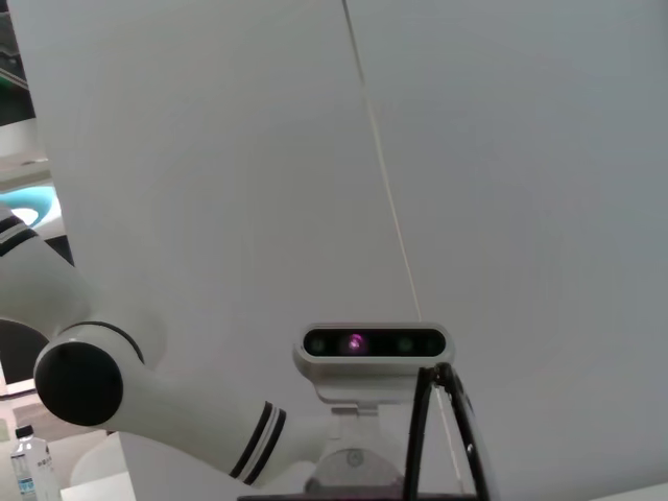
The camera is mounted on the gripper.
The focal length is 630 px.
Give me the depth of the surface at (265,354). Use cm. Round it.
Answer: Its depth is about 82cm.
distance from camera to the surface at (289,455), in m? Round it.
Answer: Looks like 0.49m.
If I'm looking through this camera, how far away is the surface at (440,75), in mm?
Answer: It's about 813mm away.
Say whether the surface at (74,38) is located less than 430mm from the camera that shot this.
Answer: no
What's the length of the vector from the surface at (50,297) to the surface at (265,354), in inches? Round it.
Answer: About 15in apart.
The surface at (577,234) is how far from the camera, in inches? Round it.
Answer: Close to 32in.
